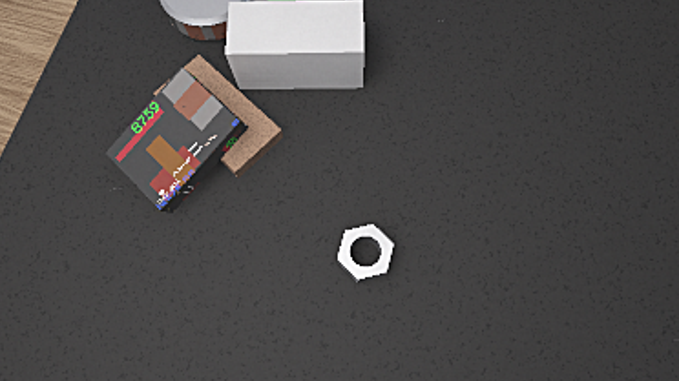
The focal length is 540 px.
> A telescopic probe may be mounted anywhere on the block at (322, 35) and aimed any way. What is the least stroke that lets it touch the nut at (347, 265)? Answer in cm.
12.9
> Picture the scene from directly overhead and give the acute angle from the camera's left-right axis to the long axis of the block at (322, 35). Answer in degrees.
0
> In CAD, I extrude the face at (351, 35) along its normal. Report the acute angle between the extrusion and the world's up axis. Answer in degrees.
0
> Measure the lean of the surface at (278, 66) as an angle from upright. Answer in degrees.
0
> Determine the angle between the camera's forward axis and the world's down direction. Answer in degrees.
18
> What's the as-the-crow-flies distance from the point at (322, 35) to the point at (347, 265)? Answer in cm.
18.1
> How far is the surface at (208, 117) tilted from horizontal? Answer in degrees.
14
